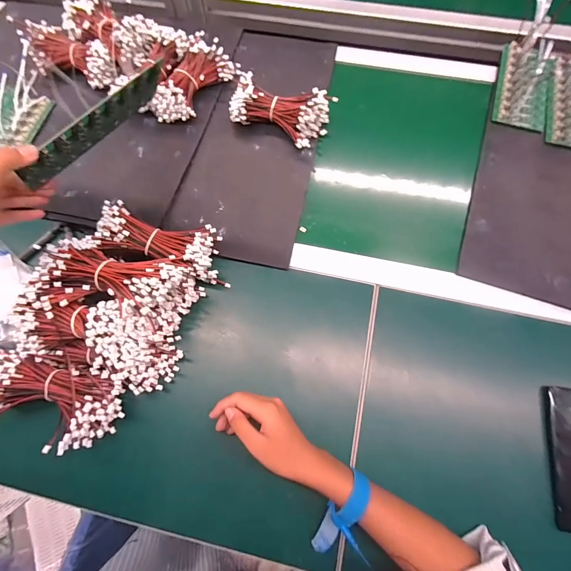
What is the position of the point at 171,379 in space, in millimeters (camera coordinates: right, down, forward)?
(-148, 123, 406)

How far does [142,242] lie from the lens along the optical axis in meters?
0.41

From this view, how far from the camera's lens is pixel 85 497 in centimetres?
37.1

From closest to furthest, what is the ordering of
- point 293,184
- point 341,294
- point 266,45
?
point 341,294
point 293,184
point 266,45

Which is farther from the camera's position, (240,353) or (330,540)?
(240,353)

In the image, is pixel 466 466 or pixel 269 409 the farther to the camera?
pixel 466 466

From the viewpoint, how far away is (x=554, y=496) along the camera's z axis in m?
0.36

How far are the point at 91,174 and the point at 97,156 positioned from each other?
0.04m

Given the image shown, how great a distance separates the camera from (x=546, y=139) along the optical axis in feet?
1.66

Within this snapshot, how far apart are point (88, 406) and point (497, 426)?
526mm

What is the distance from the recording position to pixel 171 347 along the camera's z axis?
0.42 meters

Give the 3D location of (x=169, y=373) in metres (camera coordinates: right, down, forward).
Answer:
(-0.151, 0.115, 0.406)

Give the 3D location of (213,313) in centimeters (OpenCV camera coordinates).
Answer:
(-10.2, 4.0, 44.3)

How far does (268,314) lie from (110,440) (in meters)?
0.25

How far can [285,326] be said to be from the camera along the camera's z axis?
1.463 feet

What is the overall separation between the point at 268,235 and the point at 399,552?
1.332 feet

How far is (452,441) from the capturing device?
0.48 metres

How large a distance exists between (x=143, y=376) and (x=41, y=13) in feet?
2.65

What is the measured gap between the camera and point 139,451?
385mm

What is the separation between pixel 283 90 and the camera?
55.7 cm

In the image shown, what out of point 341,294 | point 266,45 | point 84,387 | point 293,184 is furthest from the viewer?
point 266,45

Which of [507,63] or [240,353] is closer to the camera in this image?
[240,353]

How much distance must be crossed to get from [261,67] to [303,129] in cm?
18.7
